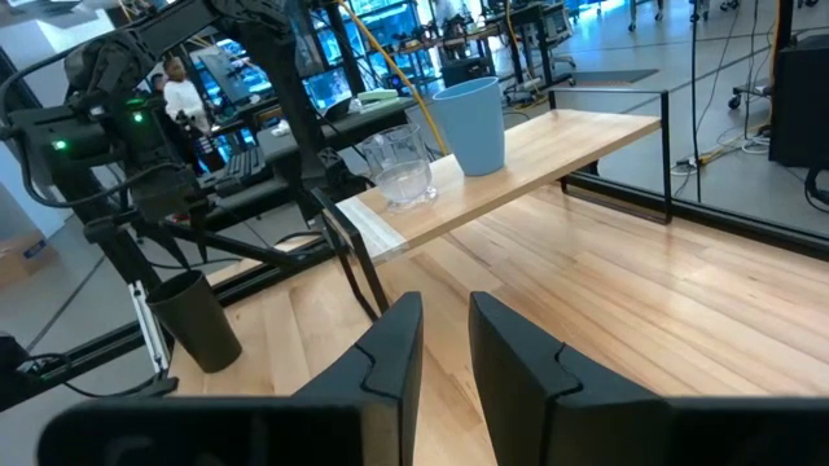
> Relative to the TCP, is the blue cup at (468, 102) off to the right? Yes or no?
Yes
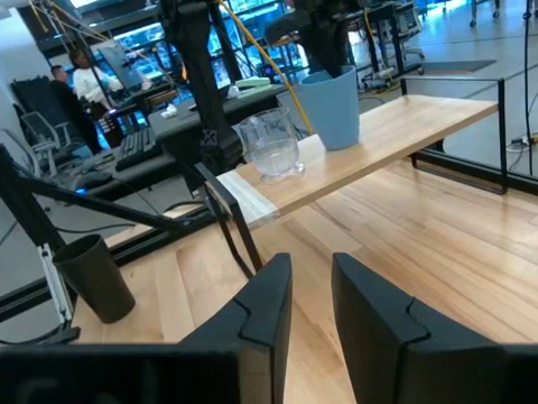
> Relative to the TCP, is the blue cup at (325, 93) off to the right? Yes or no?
Yes
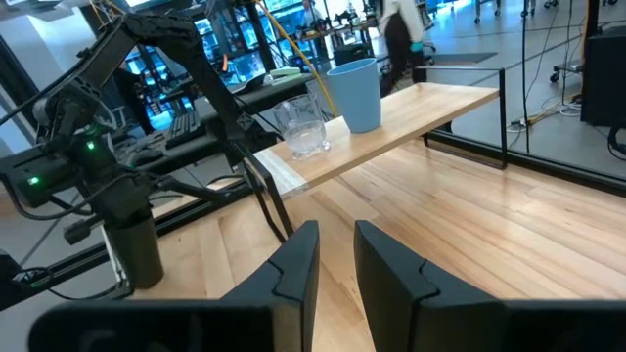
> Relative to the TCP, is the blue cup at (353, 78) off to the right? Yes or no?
Yes
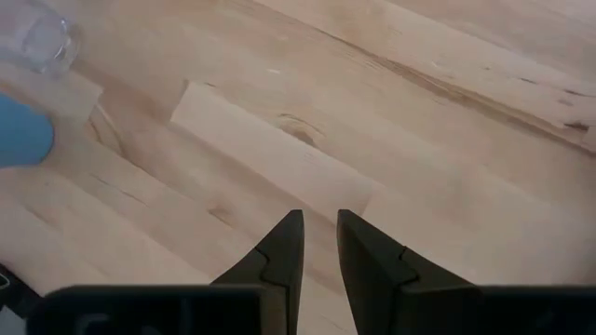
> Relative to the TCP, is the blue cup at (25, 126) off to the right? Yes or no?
No
